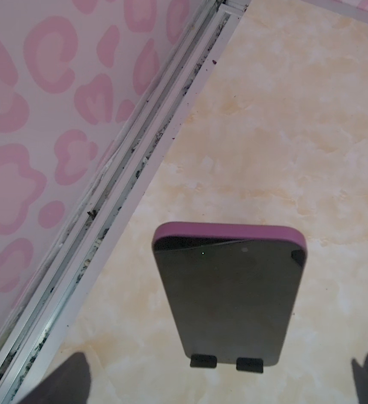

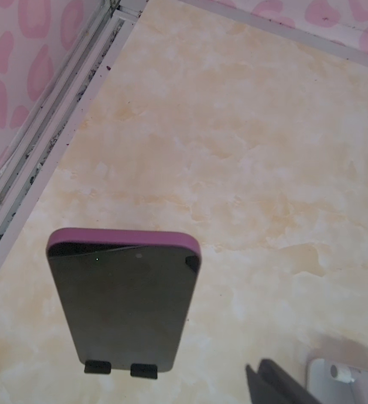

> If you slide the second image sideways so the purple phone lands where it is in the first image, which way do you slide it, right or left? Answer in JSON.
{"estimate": "right"}
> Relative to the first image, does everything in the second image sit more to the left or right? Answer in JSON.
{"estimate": "left"}
